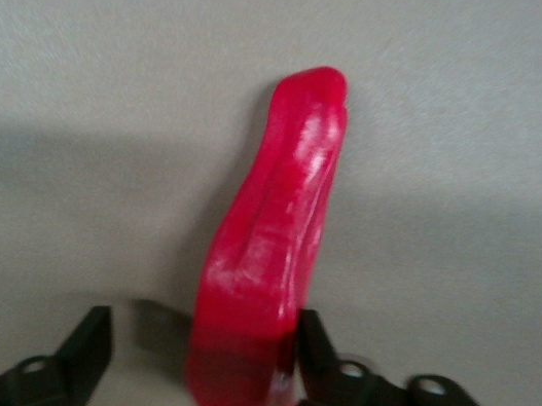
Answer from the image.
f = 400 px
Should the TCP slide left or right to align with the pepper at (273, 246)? Right
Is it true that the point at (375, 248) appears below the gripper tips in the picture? No
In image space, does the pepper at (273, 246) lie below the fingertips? No
